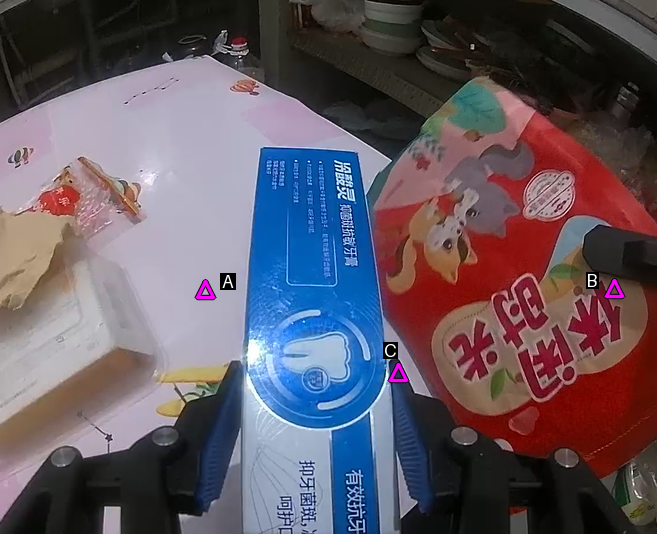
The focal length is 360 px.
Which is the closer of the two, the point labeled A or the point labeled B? The point labeled B sits closer.
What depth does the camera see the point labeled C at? Looks like 108 mm.
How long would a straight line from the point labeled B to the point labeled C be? About 94 mm, straight-line.
